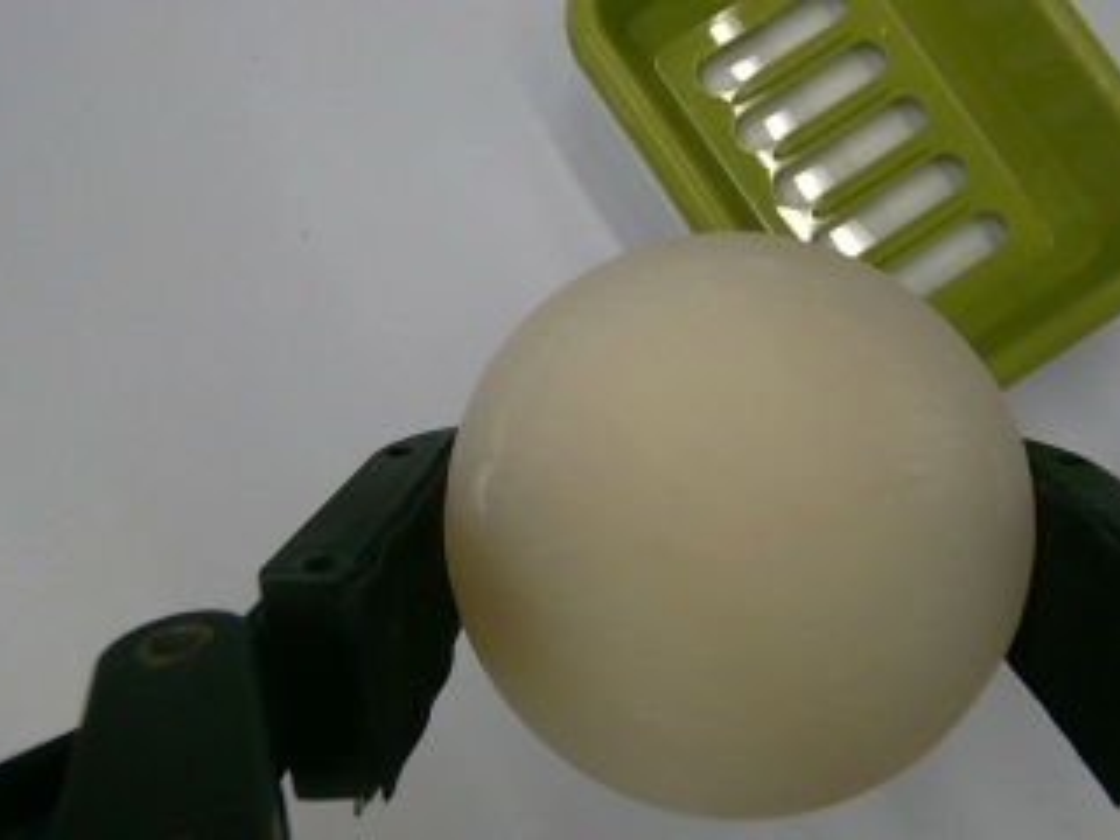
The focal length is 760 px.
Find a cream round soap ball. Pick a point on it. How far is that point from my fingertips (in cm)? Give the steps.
Where the fingertips would meet: at (706, 463), depth: about 11.2 cm
Cream round soap ball: at (743, 502), depth: about 7.5 cm
Forward = object depth - fingertip depth = 7.5 - 11.2 = -3.7 cm
Right of the fingertips: about 0.1 cm
Down from the fingertips: about 0.2 cm
Total distance = sqrt(forward^2 + right^2 + down^2) = sqrt((-3.7)^2 + 0.1^2 + 0.2^2) = 3.7 cm
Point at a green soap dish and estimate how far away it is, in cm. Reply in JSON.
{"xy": [929, 134], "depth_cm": 18.4}
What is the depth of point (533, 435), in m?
0.078
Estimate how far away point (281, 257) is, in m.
0.197
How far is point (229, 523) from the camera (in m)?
0.193
